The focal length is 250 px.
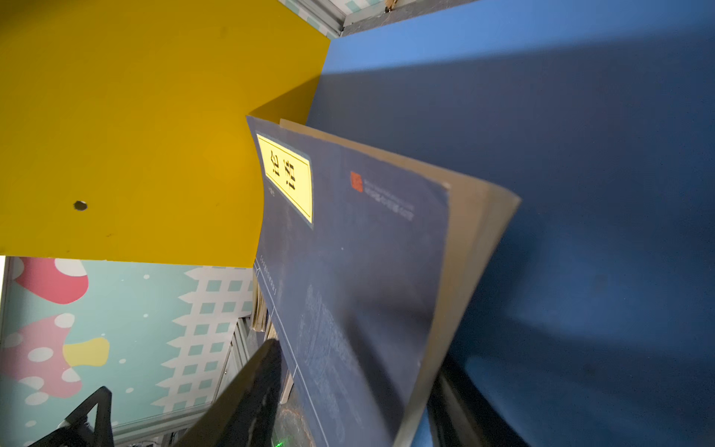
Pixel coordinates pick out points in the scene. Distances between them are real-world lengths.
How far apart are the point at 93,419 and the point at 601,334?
1.601 ft

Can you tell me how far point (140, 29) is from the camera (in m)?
0.145

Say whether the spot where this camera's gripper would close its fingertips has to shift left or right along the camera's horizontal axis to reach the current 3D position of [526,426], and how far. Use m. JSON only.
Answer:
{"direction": "right", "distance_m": 0.053}

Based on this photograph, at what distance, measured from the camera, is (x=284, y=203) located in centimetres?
16.8

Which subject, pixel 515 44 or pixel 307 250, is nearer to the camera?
pixel 515 44

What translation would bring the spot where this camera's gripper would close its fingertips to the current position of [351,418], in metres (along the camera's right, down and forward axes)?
(0.001, 0.029, 0.010)

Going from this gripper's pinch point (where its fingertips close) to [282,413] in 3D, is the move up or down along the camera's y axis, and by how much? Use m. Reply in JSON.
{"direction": "down", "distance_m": 0.277}

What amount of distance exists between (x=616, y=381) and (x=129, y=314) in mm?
739

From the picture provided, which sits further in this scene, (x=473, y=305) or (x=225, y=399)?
(x=473, y=305)

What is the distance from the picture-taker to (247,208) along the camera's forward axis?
213mm

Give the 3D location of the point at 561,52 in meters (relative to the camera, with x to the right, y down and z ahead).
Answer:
(0.067, -0.048, 0.080)

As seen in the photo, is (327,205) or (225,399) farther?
(327,205)

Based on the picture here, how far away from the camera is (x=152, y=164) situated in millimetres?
170

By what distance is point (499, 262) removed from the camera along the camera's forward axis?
3.34 inches

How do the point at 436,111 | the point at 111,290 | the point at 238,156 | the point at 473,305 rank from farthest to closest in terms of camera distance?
the point at 111,290 → the point at 238,156 → the point at 436,111 → the point at 473,305

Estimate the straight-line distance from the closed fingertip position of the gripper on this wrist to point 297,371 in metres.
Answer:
0.074

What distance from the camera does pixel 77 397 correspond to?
0.537m

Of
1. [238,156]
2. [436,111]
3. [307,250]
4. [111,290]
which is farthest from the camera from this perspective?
[111,290]

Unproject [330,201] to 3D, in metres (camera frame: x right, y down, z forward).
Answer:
(-0.009, -0.005, 0.112)

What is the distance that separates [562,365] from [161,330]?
0.751 metres

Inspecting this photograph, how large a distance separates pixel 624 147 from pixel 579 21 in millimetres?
41

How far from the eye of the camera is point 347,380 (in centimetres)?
10.6

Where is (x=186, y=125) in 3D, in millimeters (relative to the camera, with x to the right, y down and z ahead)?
(-114, -57, 173)

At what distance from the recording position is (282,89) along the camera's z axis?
0.646 feet

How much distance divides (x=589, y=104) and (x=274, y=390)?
0.130 metres

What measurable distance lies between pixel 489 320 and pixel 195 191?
0.660 ft

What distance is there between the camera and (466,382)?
0.238 feet
